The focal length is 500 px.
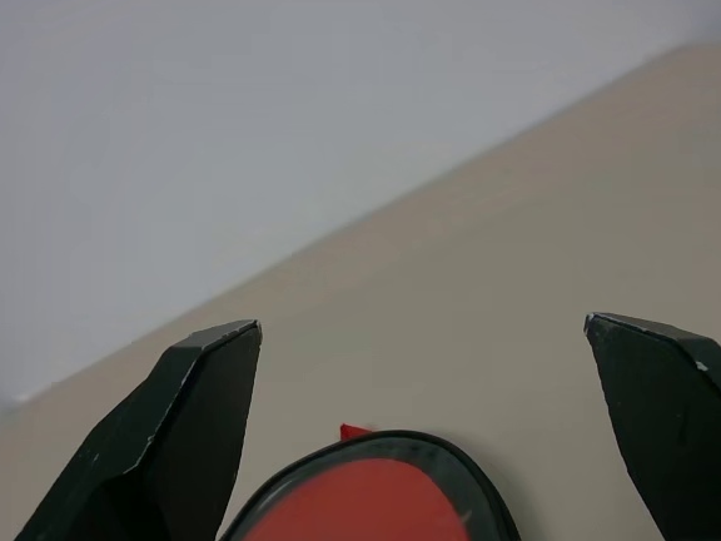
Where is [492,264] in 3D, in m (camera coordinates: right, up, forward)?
(0.098, 0.004, 0.365)

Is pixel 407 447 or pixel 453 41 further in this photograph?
pixel 453 41

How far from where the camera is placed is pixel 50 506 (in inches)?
2.19

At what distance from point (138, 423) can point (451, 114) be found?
563 millimetres

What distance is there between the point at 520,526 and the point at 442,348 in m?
0.129

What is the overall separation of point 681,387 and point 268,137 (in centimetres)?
56.7

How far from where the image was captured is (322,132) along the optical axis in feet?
1.920

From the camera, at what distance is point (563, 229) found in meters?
0.353

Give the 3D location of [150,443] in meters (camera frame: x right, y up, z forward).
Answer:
(-0.026, -0.022, 0.061)

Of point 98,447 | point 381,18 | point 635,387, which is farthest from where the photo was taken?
point 381,18

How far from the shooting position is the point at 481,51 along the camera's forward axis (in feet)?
1.769

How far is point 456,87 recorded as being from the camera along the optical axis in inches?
21.96

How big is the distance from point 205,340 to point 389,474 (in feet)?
0.560

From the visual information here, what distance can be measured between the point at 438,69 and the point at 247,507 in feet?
1.563

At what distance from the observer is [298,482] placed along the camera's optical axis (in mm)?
261

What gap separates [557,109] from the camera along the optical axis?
0.567 meters

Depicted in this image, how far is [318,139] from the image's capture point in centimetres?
58.9

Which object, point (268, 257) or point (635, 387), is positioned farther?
point (268, 257)

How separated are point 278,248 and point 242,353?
0.573m

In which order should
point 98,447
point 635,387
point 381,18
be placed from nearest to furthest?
1. point 98,447
2. point 635,387
3. point 381,18

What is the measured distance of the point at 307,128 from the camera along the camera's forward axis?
583 mm

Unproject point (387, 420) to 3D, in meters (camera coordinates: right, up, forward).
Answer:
(0.016, -0.088, 0.288)

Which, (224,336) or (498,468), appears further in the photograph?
(498,468)
